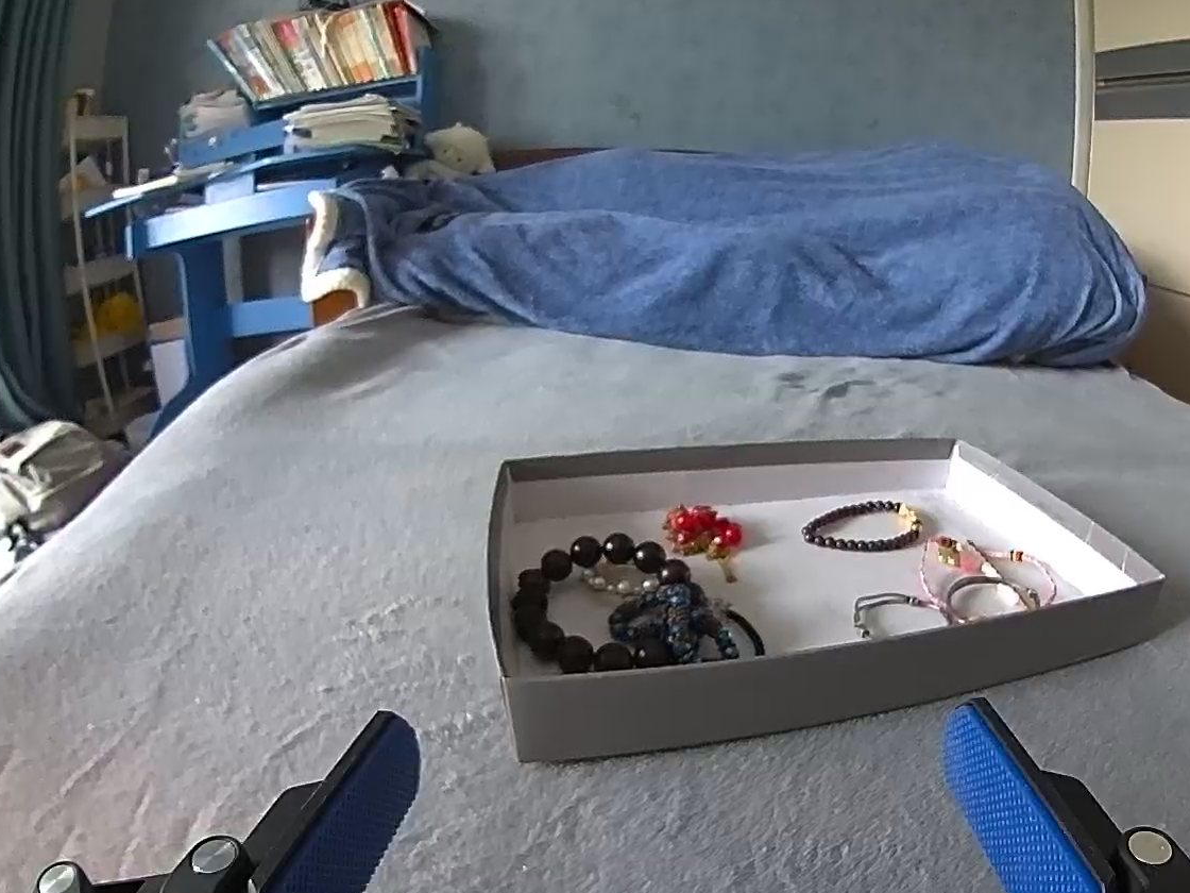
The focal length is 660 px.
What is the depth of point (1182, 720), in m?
0.21
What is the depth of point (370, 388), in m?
0.59
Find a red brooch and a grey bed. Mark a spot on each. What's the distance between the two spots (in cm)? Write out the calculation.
Red brooch: pixel (702, 532), depth ≈ 34.0 cm
Grey bed: pixel (259, 574), depth ≈ 28.5 cm
Difference in the image plane ≈ 22.8 cm
Depth difference = 34.0 − 28.5 = 5.5 cm
Distance = √(difference in the image plane² + depth difference²) = √(22.8² + 5.5²) = 23.5 cm
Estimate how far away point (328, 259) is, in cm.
82.9
